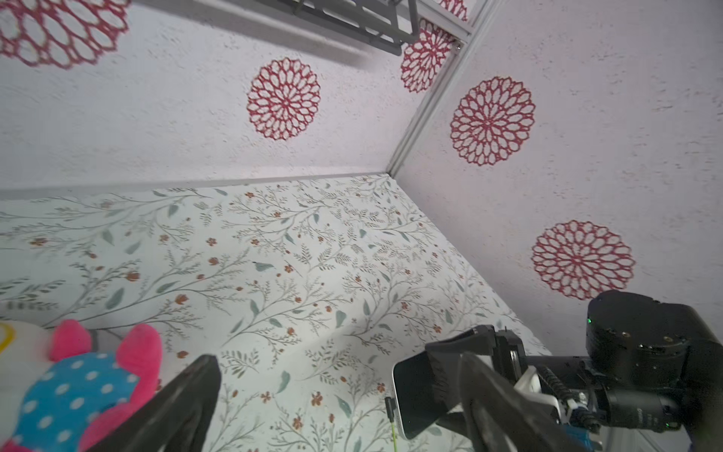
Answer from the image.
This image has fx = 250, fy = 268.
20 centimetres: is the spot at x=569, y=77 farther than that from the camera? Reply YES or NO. YES
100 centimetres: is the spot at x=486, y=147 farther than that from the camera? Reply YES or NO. NO
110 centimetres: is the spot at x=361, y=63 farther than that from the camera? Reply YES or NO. NO
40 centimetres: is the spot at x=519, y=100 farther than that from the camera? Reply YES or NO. YES
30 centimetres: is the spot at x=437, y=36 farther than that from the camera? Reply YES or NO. YES
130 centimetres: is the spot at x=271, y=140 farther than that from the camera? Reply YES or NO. NO
